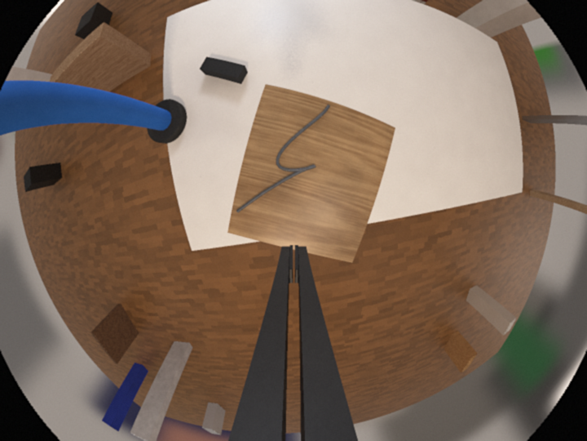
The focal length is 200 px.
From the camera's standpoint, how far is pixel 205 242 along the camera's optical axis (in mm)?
384

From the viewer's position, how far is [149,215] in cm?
109.4

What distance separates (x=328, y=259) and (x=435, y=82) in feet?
3.533

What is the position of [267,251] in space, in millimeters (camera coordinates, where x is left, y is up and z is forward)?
(160, -189, 1185)

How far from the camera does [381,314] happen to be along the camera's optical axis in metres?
1.373

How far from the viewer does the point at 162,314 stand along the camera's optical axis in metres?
1.319

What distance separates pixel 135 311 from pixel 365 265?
203.8 centimetres

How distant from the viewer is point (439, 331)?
60.19 inches

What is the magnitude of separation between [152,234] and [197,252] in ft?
1.227

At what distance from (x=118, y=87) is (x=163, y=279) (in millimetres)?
1507

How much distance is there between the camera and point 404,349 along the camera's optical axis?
155.6 centimetres

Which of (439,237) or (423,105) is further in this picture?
(439,237)

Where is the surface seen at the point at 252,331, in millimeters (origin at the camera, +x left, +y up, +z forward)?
(320, -858, 1364)

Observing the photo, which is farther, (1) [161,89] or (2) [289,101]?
(1) [161,89]

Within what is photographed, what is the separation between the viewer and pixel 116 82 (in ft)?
2.513

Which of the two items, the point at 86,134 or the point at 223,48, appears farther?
the point at 86,134

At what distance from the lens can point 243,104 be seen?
0.316 meters
